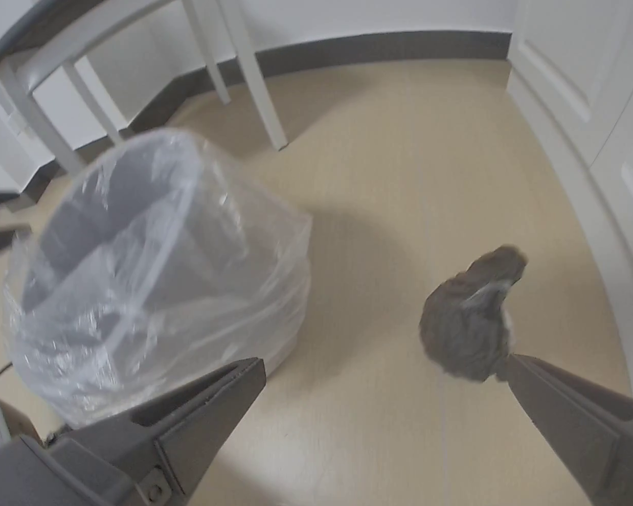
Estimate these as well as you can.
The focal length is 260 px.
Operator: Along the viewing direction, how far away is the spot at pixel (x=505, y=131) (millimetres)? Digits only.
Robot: 420
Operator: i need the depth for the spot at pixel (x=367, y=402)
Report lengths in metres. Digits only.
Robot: 0.286
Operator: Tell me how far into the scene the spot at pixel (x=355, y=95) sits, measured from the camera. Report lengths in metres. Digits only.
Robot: 0.604
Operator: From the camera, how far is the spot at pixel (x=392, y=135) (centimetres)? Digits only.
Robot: 49.1
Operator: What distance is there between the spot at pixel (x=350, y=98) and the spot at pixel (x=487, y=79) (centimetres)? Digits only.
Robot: 39.0
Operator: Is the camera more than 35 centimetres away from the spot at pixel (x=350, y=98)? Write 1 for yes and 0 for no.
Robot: 1
